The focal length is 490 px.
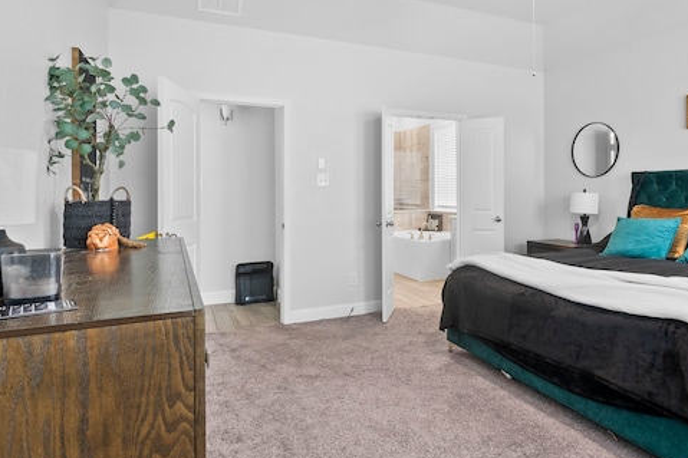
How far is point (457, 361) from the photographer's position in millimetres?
3343

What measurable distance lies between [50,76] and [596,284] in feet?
8.94

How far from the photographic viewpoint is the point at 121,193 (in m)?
4.17

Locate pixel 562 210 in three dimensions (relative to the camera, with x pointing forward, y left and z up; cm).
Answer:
(534, -248, 21)

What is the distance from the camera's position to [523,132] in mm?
5563

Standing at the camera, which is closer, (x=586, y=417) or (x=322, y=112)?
(x=586, y=417)

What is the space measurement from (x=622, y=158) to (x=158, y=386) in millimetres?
4863

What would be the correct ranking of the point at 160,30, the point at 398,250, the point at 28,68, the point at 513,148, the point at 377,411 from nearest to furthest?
the point at 28,68
the point at 377,411
the point at 160,30
the point at 513,148
the point at 398,250

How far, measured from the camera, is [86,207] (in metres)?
2.21

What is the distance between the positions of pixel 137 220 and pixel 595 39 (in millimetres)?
4515

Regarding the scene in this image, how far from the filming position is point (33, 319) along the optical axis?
90cm

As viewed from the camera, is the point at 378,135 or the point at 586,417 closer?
the point at 586,417

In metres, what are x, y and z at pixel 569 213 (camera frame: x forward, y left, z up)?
(5.23, -2.52, 0.18)

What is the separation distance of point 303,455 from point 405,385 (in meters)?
0.96

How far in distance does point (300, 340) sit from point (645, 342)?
2673 millimetres

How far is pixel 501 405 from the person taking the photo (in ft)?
8.47

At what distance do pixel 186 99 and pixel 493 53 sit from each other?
3.16 metres

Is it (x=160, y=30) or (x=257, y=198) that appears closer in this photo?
(x=160, y=30)

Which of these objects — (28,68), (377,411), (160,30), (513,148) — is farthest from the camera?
(513,148)

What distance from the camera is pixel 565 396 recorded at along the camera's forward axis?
2.39 metres

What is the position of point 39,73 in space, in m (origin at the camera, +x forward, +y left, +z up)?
(2.15, 1.23, 0.63)

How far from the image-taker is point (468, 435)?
2.27 m

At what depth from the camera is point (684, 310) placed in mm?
1790
